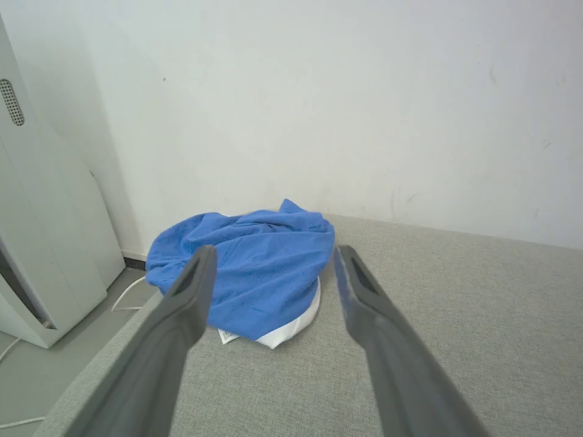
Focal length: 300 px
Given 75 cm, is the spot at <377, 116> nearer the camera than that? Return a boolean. True
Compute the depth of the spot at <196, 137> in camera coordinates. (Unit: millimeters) Approximately 730 mm.
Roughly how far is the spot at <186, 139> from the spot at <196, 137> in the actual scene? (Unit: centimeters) Approximately 3.2 cm.
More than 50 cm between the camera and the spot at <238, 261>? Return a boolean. False
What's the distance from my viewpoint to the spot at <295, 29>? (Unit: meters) Approximately 0.562 m.
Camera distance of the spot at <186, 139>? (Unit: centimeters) Approximately 74.2 cm.
